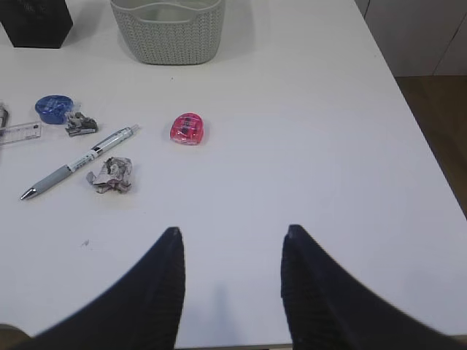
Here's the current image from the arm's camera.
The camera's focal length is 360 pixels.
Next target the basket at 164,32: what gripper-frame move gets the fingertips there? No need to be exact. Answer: 80 mm left, 32 mm up, 405 mm forward
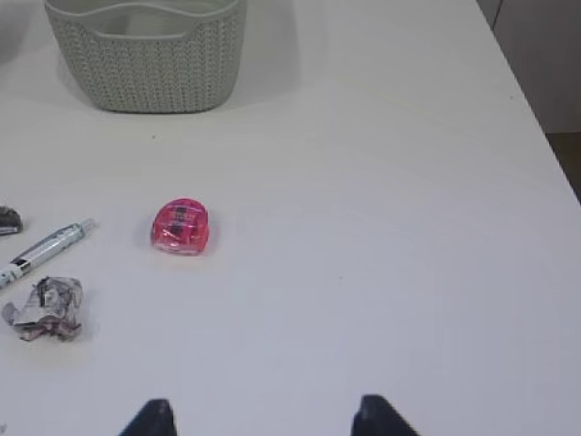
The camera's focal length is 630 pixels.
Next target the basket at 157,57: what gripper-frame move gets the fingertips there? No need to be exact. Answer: 69 mm left, 32 mm up, 403 mm forward
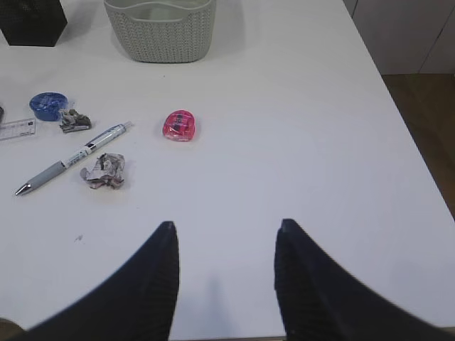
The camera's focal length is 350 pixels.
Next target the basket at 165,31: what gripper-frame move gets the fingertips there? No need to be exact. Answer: 73 mm left, 32 mm up, 403 mm forward
